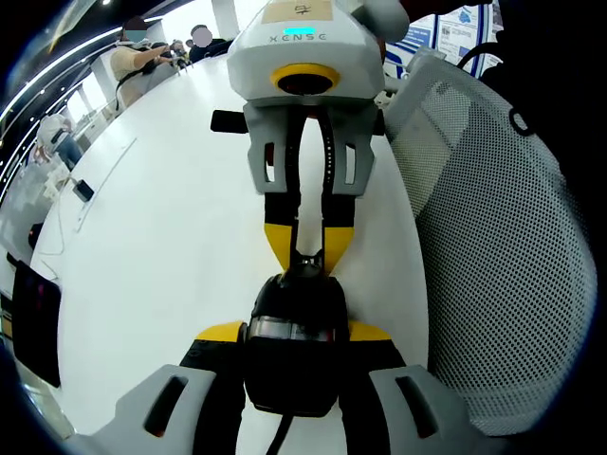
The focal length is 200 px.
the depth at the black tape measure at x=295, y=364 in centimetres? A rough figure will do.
Approx. 7 cm.
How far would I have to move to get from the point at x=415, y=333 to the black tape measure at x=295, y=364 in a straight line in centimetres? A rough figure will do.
Approx. 13 cm.
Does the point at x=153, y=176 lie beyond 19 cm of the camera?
Yes.
